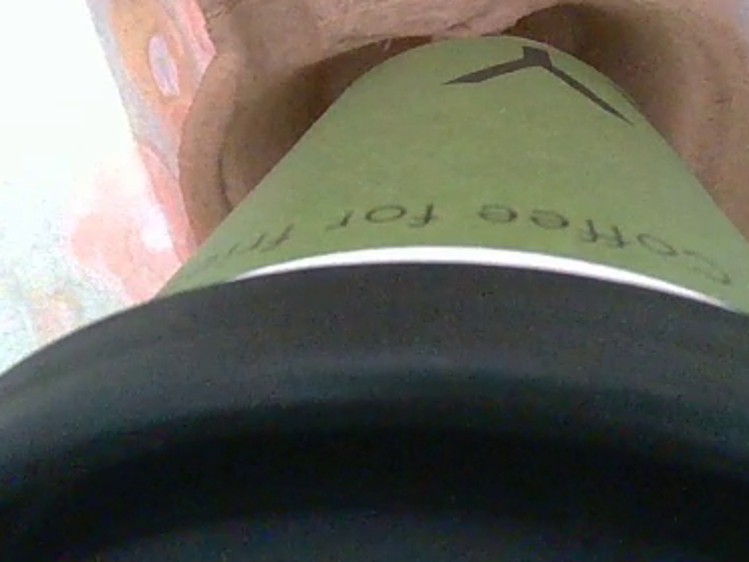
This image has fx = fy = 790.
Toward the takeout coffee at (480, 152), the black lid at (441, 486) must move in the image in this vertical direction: up.
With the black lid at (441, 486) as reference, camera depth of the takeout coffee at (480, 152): farther.
